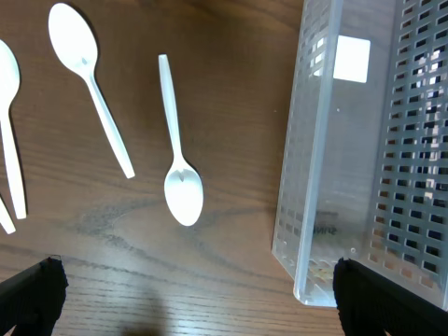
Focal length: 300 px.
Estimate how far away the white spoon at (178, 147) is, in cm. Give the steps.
Real size: about 16.8 cm
Opposite edges: (167, 56), (188, 225)
Size in pixels = sqrt((188 - 167)^2 + (225 - 56)^2) = 170 px
Distance from the camera = focal length * real size / size in pixels = 300 * 16.8 / 170 = 29.6 cm
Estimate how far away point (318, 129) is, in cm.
22.7
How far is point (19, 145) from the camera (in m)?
0.282
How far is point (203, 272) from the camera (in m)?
0.310
